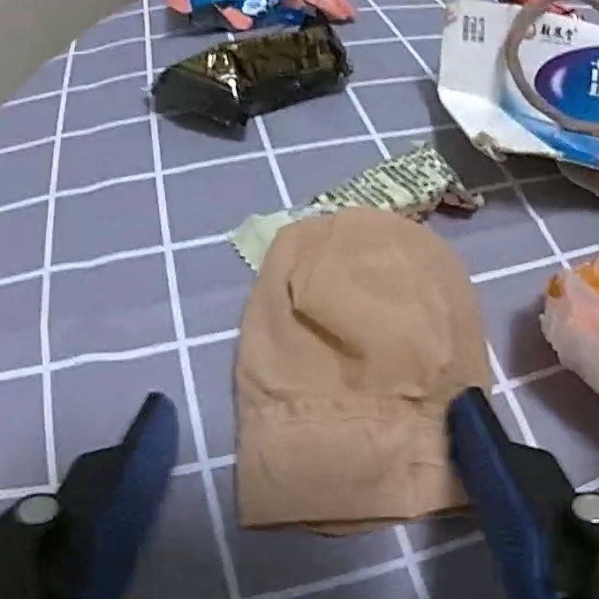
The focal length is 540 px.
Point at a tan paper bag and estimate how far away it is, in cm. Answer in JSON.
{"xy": [357, 363], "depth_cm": 11.9}
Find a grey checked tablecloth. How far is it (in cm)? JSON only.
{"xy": [43, 292], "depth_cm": 14.5}
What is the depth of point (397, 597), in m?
0.098
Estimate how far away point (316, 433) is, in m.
0.113
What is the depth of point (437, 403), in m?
0.117
